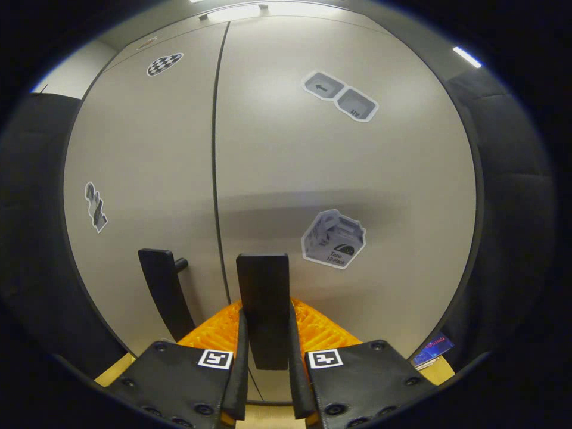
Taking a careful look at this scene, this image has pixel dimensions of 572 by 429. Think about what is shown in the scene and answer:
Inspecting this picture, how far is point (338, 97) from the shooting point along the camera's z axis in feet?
0.397

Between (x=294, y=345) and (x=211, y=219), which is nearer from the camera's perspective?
(x=294, y=345)

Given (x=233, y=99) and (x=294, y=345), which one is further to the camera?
(x=233, y=99)

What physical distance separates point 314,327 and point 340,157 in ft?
0.413

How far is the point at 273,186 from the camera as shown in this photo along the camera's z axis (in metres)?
0.129

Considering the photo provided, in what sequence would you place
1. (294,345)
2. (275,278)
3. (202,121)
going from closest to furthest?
(294,345), (275,278), (202,121)

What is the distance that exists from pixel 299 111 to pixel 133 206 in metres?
0.165

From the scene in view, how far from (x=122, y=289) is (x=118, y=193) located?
0.122 meters

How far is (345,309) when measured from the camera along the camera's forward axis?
14.1 centimetres

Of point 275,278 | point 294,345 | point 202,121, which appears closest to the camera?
point 294,345

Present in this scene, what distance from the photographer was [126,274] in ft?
0.443

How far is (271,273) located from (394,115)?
169 millimetres

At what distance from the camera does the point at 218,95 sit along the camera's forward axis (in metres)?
0.120

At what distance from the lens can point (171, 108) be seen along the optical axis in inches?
4.72

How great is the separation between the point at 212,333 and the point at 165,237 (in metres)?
0.096

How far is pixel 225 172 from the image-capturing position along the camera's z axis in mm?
128

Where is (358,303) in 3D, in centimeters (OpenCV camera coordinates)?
(6.5, 8.7, 14.0)

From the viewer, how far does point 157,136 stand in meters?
0.123

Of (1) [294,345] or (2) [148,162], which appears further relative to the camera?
(2) [148,162]

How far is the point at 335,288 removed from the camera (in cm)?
13.8

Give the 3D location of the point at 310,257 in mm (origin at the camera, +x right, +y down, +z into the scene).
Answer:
(18, 36, 135)

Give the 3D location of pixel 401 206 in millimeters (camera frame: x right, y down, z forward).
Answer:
(92, -8, 130)

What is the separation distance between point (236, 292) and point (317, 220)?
0.091m
